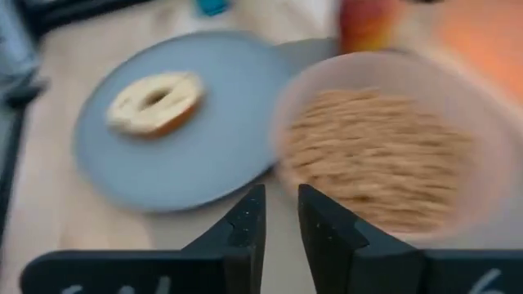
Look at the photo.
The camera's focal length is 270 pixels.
[request] In this picture, the bagel is left of the gripper or right?
[reply] From what I can see, left.
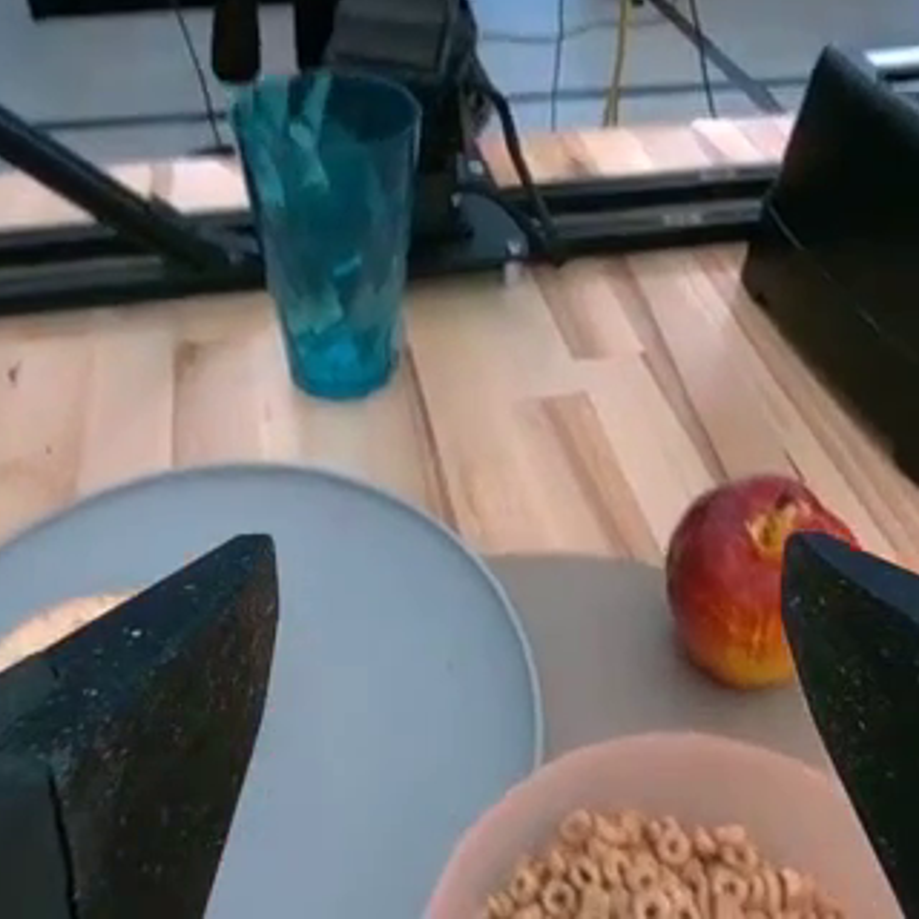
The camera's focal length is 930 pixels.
[request] In this picture, the apple is left of the gripper or right?
[reply] From what I can see, right.
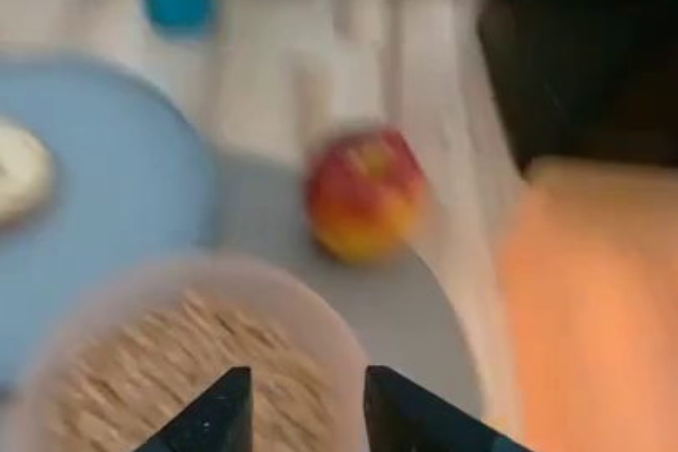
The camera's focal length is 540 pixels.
[request] In this picture, the apple is left of the gripper or right?
[reply] From what I can see, right.
